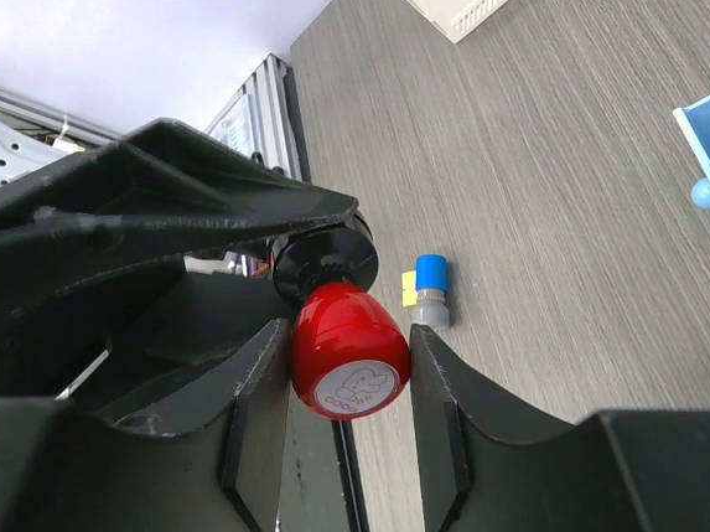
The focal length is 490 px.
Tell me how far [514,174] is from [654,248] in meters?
0.130

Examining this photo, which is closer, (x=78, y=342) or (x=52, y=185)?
(x=52, y=185)

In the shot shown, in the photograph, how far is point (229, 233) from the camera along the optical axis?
5.96 inches

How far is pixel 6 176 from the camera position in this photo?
43.3 centimetres

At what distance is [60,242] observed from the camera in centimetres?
12.8

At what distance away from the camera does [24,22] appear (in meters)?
0.651

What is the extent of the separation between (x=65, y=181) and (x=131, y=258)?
31 millimetres

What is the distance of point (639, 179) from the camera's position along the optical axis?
0.341 meters

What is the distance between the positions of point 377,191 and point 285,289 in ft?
1.216

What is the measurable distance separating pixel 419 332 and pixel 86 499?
0.322ft

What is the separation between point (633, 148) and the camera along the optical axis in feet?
1.142

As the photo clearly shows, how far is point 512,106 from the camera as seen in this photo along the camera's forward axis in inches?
16.90

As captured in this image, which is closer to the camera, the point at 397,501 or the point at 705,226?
the point at 705,226

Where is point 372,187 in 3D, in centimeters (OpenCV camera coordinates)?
(1.9, -8.6, 53.7)

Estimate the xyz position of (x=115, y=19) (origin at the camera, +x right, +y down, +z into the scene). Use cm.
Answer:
(-32.9, -33.9, 67.0)

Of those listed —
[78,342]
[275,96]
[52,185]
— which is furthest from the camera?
[275,96]

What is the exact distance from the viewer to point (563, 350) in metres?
0.354

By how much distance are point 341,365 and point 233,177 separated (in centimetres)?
8.7

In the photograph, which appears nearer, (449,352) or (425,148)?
(449,352)

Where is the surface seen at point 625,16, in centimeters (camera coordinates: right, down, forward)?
(21.0, -19.3, 37.2)

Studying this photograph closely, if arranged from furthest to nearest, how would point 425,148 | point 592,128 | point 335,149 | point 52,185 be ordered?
point 335,149
point 425,148
point 592,128
point 52,185

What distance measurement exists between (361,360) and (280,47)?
73.3 cm

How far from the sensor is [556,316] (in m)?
0.363
